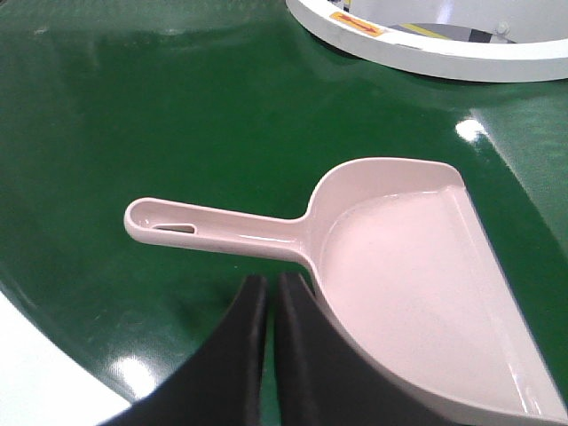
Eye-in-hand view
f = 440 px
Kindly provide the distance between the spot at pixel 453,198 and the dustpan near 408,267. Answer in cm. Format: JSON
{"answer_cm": 9.6}

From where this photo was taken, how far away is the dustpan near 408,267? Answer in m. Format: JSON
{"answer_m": 0.363}

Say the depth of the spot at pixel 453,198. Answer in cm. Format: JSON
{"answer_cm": 41.4}

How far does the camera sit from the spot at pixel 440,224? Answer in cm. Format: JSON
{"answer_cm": 39.3}

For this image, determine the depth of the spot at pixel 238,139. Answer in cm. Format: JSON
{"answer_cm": 48.8}

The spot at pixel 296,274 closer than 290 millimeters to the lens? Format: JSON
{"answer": true}

